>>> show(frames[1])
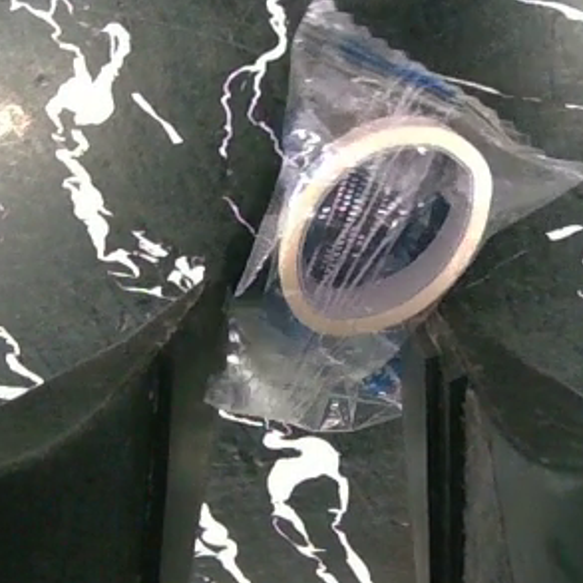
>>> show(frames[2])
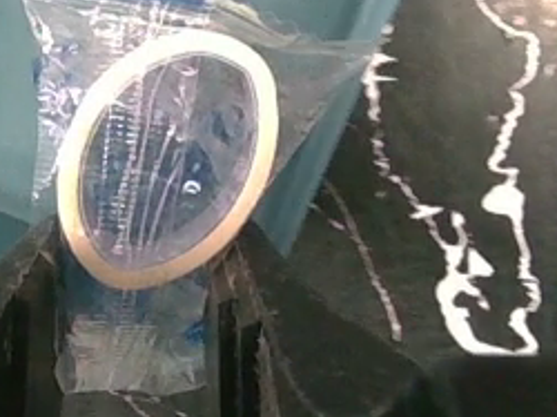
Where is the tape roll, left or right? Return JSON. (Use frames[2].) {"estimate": "left"}
